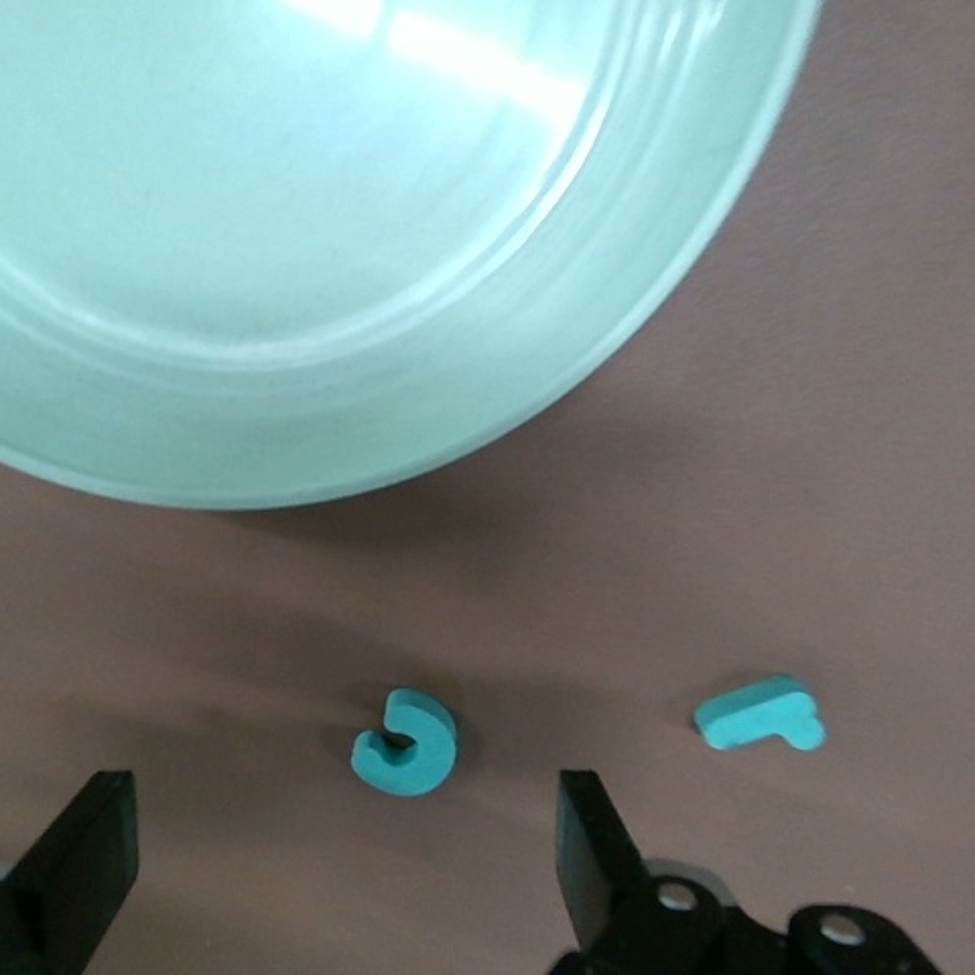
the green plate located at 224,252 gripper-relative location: left: 23 millimetres, then up: 110 millimetres, then back: 1 millimetre
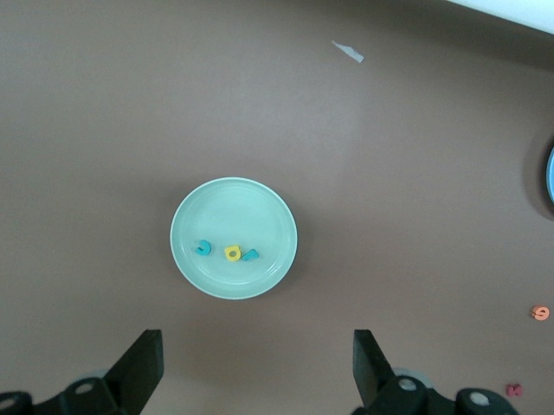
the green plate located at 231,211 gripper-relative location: left: 67 millimetres, then up: 29 millimetres, then forward: 379 millimetres
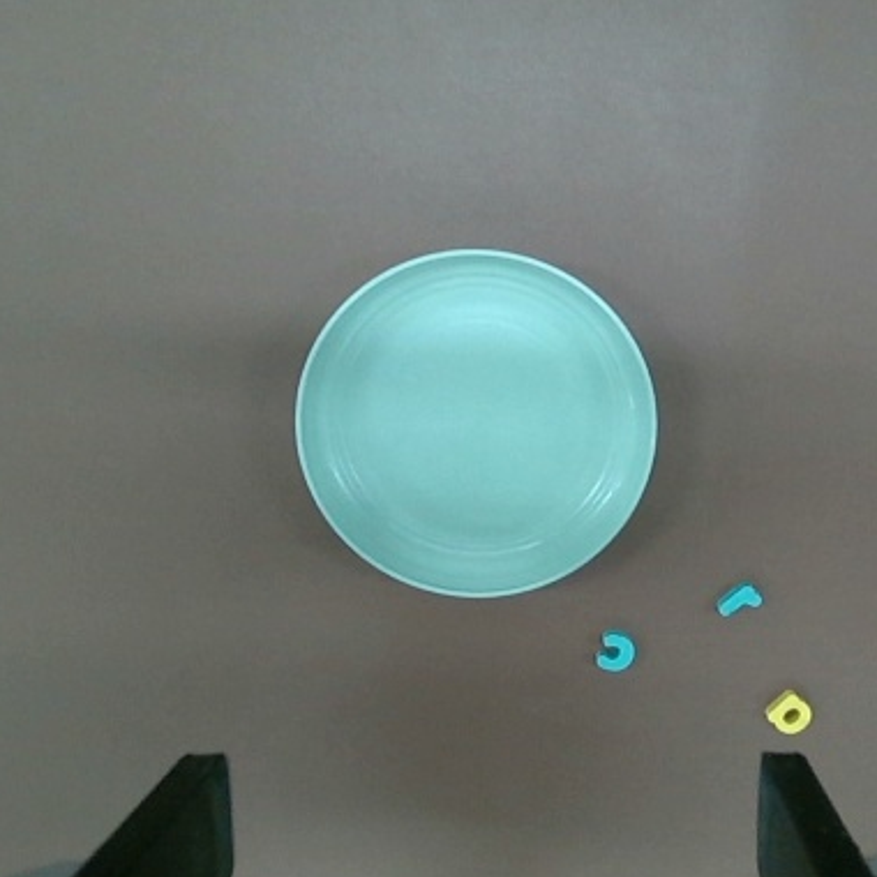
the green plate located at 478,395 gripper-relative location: left: 33 millimetres, then up: 54 millimetres, then forward: 352 millimetres
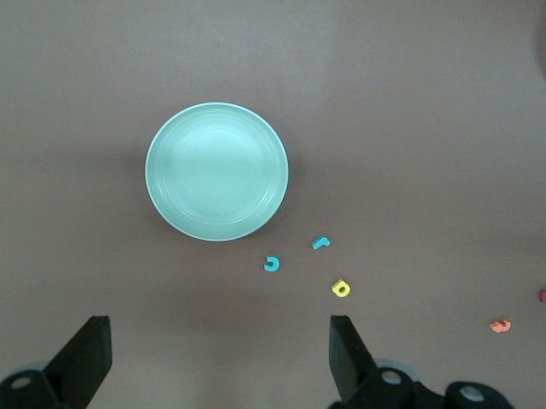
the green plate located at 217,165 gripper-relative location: left: 30 millimetres, then up: 55 millimetres, then forward: 376 millimetres
